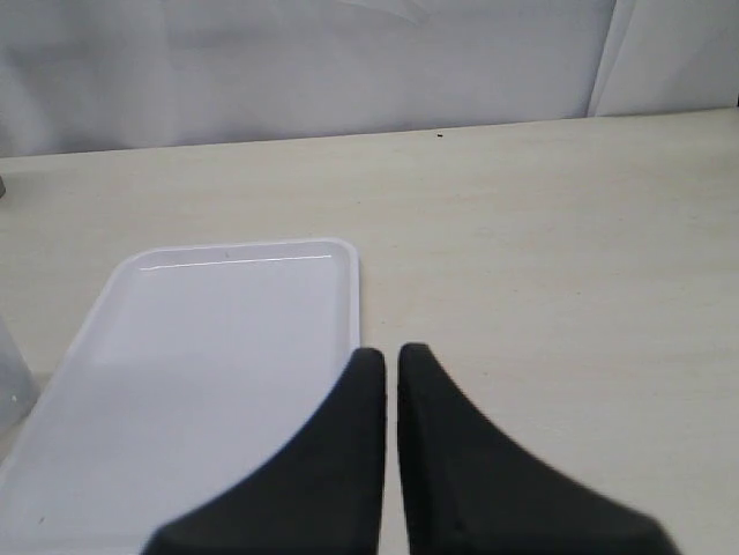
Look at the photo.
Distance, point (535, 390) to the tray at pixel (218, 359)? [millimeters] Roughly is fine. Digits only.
206
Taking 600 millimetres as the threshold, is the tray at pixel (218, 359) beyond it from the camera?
no
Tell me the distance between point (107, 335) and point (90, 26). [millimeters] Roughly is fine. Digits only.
384
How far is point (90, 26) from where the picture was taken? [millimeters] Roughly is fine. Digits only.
618
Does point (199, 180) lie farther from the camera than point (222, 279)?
yes
